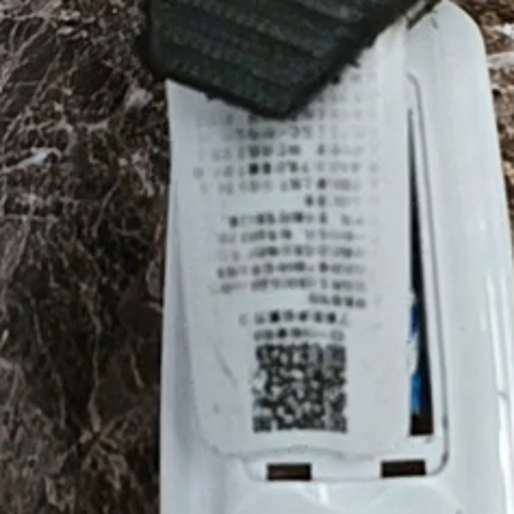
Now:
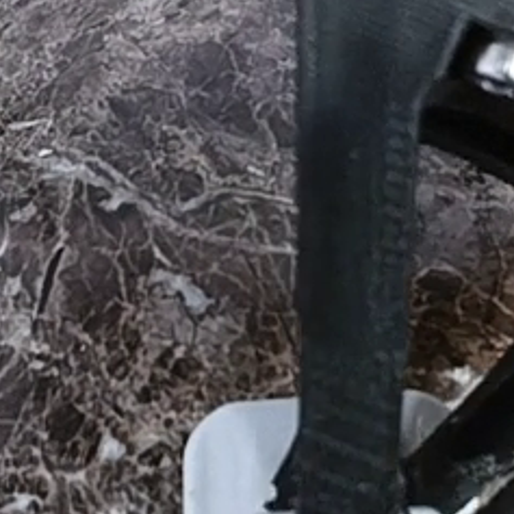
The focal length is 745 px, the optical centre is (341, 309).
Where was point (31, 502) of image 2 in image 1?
[49, 154]
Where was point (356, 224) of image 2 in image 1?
moved
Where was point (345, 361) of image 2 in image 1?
moved
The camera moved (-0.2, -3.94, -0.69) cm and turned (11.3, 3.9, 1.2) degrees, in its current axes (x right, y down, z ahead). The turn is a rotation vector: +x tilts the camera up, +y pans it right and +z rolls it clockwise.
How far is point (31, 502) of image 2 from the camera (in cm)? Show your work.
Match in image 1: (49, 154)
Lens distortion: too large to triangulate
Estimated depth: about 13.3 cm
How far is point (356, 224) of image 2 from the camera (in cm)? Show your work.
Match in image 1: it moved, so can't triangulate
Estimated depth: about 6.2 cm
